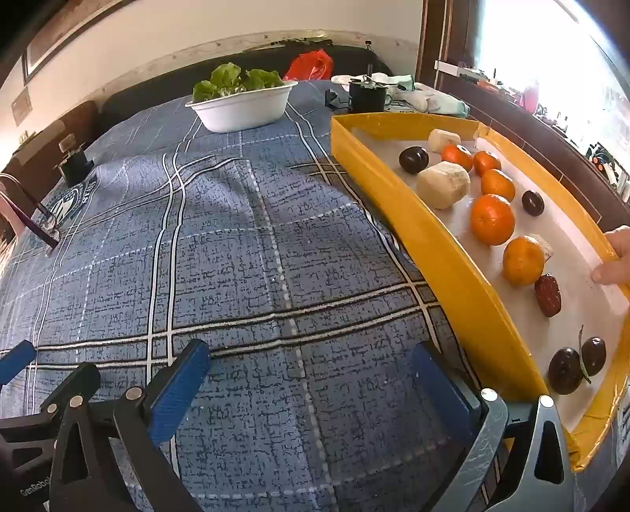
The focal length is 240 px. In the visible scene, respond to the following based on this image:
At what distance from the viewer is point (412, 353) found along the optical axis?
110 millimetres

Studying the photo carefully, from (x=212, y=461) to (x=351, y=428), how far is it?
0.066m

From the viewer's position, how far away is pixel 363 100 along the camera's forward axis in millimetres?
287

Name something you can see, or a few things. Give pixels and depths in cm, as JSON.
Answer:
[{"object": "yellow tray", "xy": [445, 260], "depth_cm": 11.0}, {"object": "red bag", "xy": [311, 65], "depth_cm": 71.9}, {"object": "black pot", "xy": [366, 97], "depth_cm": 28.1}]

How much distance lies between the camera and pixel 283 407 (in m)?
0.097

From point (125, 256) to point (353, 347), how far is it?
0.178 meters

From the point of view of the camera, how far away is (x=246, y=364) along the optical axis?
109mm

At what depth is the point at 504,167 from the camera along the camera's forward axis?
22.8 cm

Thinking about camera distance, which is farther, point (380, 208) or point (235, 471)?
point (380, 208)

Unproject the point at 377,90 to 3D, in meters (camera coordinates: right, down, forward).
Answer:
(0.097, -0.267, 0.272)

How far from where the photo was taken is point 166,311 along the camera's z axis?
4.92 inches

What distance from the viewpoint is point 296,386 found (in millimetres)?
103

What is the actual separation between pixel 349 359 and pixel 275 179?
12.7cm

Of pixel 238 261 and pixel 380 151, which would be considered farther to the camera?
pixel 380 151

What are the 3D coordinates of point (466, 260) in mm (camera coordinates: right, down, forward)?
(71, -6, 94)

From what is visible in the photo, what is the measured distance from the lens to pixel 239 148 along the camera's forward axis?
0.774 ft

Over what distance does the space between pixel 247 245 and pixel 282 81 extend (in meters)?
0.291

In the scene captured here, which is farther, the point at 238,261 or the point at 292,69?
the point at 292,69
